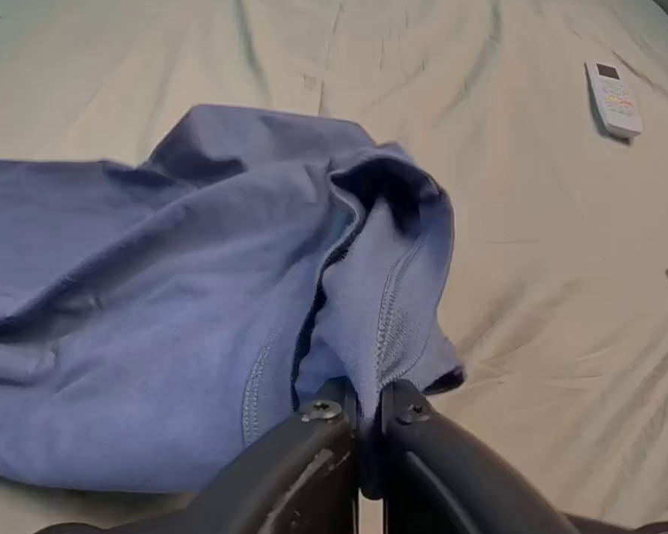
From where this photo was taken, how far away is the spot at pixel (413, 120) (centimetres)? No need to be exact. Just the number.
37
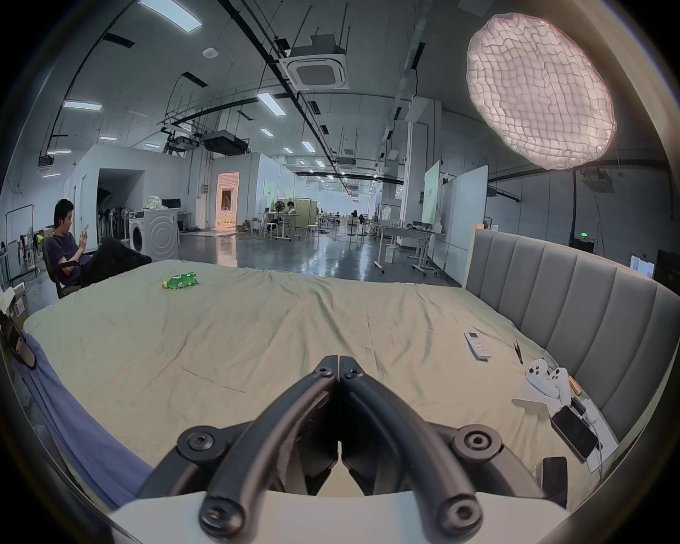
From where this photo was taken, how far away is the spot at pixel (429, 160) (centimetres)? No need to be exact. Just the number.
499
